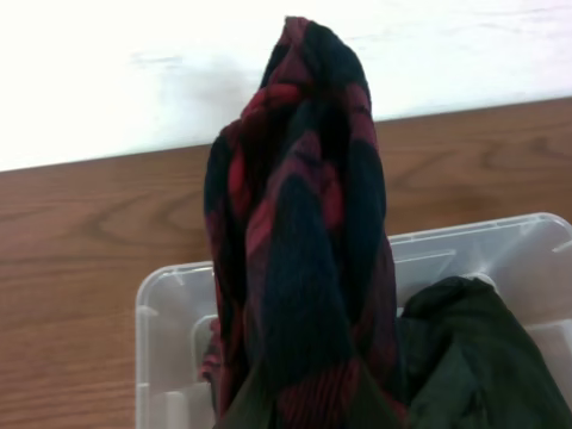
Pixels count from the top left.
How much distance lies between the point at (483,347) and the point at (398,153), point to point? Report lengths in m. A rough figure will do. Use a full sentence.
The point at (483,347) and the point at (398,153) are 0.28 m apart.
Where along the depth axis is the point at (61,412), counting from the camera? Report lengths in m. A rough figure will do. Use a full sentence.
Relative to the camera, the point at (61,412) sits at a depth of 0.39 m.
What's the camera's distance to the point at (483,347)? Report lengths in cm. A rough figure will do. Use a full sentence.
The distance between the lens and the point at (483,347) is 36 cm.
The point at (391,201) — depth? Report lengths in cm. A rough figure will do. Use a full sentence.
In this image, the depth of the point at (391,201) is roughly 51 cm.
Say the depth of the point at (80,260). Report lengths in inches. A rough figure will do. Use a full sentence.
In this image, the depth of the point at (80,260) is roughly 18 in.
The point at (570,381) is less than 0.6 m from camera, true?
yep
